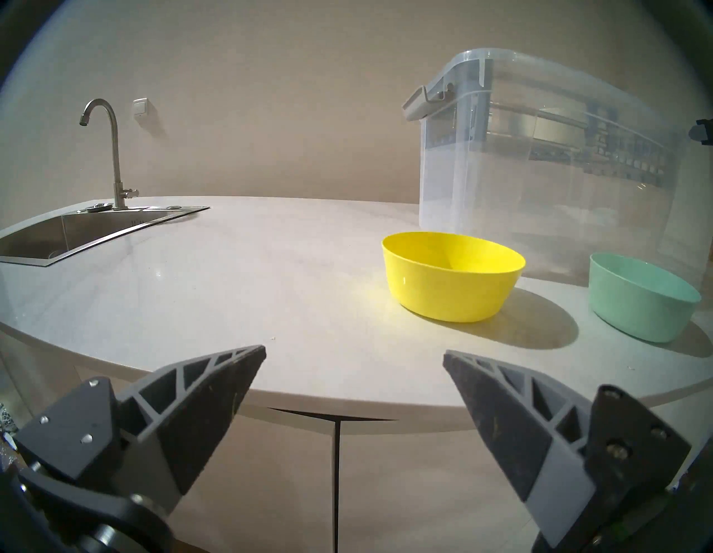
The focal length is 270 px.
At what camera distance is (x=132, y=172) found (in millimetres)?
1142

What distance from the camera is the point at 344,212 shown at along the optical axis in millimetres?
679

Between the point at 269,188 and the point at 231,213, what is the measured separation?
612 millimetres

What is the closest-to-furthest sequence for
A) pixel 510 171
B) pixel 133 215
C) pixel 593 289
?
pixel 593 289 < pixel 510 171 < pixel 133 215

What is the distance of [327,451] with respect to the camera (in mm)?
135

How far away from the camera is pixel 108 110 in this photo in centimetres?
53.4

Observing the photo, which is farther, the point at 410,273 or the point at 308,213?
the point at 308,213

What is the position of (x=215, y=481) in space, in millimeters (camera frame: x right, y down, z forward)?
(-85, 126, 143)

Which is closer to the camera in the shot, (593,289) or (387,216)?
(593,289)

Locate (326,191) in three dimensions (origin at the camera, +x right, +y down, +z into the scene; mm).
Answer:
(-120, -362, 1162)

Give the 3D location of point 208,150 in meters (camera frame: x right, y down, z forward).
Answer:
(-0.637, -0.545, 1.106)

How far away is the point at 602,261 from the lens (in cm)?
24.6

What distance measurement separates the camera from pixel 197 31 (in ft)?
2.938

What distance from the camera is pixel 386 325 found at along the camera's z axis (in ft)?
0.651

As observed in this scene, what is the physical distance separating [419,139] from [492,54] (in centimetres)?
92.2

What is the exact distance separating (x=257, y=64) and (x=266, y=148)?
338mm

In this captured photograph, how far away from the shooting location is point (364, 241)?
1.389 ft

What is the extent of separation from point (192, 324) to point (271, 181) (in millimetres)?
1091

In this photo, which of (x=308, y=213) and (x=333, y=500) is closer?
(x=333, y=500)

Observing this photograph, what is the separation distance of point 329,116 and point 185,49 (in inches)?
27.83

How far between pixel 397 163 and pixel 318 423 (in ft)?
3.705

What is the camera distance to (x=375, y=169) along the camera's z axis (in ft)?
3.672

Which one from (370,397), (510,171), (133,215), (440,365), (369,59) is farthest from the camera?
(369,59)
